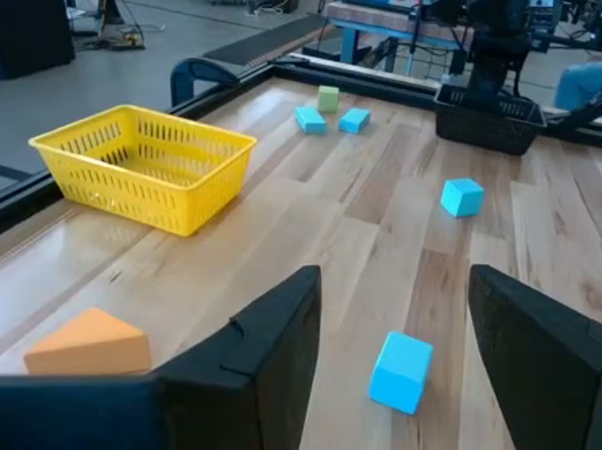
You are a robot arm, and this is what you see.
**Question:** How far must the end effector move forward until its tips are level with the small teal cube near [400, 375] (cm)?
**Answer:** Around 10.5 centimetres to go.

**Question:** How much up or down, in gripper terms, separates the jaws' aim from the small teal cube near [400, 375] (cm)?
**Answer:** Should be 11.7 centimetres down.

